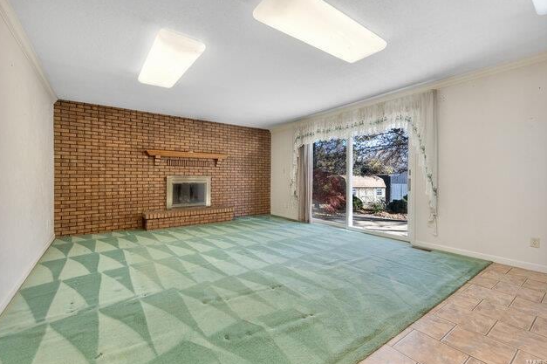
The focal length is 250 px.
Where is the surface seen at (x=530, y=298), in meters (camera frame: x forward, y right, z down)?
(2.17, 2.24, 1.02)

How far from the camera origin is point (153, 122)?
516cm

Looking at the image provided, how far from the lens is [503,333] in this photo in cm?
171

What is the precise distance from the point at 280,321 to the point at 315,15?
7.51ft

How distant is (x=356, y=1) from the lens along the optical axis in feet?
6.07

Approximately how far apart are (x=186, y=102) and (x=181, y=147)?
1335mm

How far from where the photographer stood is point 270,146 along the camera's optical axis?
692 centimetres

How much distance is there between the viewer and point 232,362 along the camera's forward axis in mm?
1396

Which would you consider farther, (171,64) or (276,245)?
(276,245)

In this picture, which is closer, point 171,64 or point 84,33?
point 84,33

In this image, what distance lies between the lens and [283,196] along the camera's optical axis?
6.48 m

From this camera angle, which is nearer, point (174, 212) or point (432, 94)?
point (432, 94)

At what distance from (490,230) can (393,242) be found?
1215mm

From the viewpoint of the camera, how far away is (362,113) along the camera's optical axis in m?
4.46

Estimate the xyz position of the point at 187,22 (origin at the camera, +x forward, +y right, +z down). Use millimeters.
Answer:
(2113, -731, -1349)

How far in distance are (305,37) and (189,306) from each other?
2.42 meters

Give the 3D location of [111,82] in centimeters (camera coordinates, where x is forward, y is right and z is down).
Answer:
(347, -226, -138)

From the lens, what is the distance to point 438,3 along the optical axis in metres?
1.89

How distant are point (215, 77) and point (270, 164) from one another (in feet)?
12.6

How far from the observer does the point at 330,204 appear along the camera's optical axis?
5462 mm

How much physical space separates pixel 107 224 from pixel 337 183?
14.9 feet

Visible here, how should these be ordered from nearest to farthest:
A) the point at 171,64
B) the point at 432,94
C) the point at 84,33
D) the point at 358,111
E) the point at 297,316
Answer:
1. the point at 297,316
2. the point at 84,33
3. the point at 171,64
4. the point at 432,94
5. the point at 358,111

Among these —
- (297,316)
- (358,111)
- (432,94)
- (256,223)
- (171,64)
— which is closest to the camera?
(297,316)
